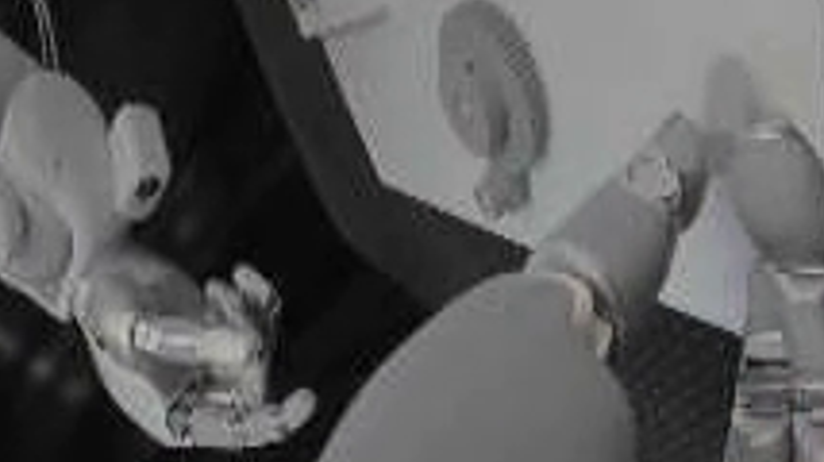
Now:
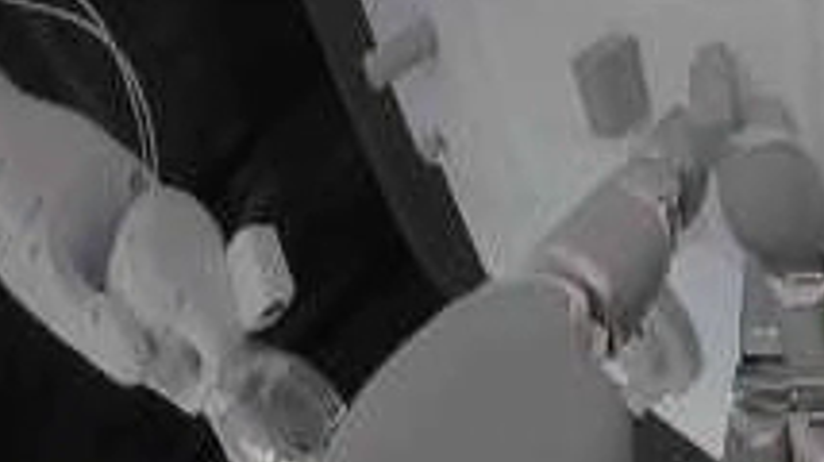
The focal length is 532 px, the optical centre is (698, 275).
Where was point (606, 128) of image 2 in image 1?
out of view
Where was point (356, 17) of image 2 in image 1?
out of view
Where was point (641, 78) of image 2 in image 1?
out of view
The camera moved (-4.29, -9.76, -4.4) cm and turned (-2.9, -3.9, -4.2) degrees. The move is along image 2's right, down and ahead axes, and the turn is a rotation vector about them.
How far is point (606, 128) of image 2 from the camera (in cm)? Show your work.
In image 1: out of view, so can't triangulate
Depth by eye ≈ 15.5 cm
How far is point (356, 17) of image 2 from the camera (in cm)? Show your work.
In image 1: out of view, so can't triangulate
Depth by eye ≈ 37.5 cm
